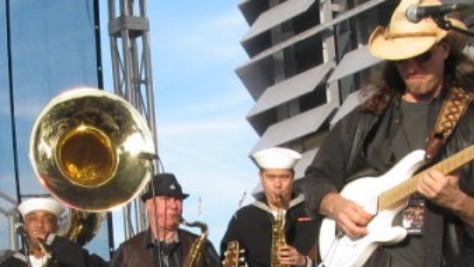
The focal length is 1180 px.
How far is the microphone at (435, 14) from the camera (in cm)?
402.3
